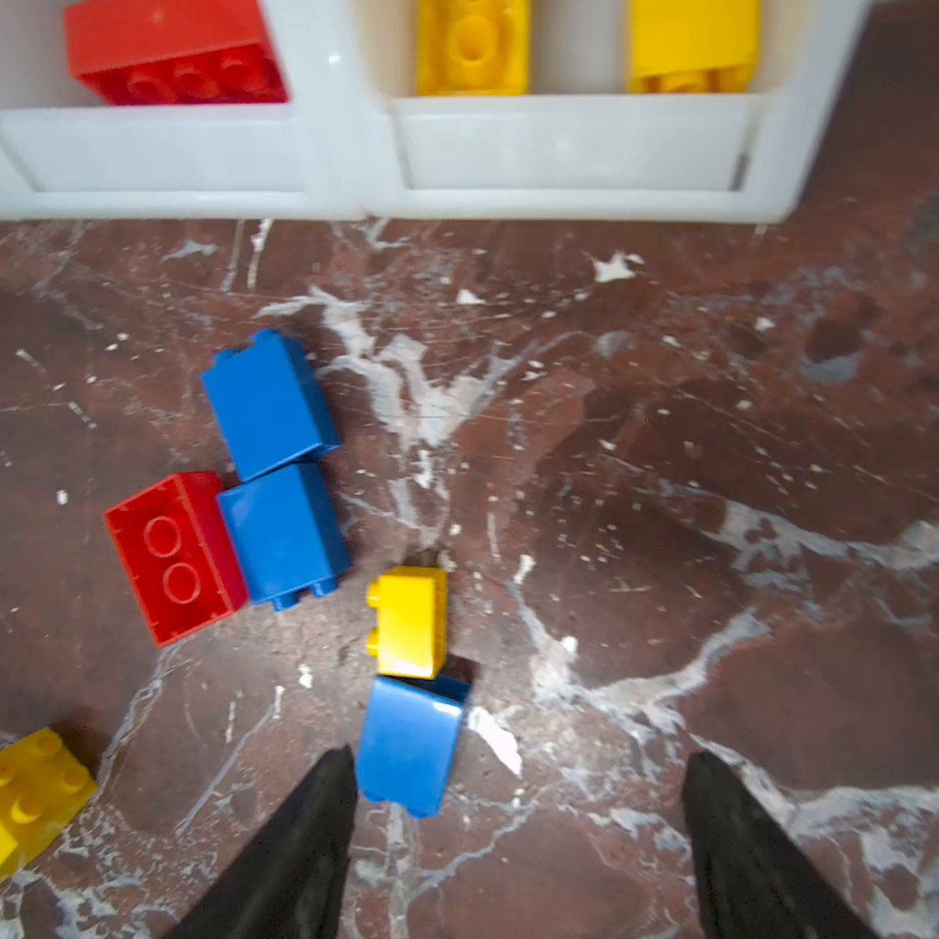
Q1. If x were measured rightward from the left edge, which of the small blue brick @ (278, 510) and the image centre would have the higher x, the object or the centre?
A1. The centre.

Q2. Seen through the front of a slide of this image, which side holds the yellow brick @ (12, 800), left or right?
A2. Left.

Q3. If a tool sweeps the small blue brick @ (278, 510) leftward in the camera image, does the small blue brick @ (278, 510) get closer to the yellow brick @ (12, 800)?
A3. Yes.

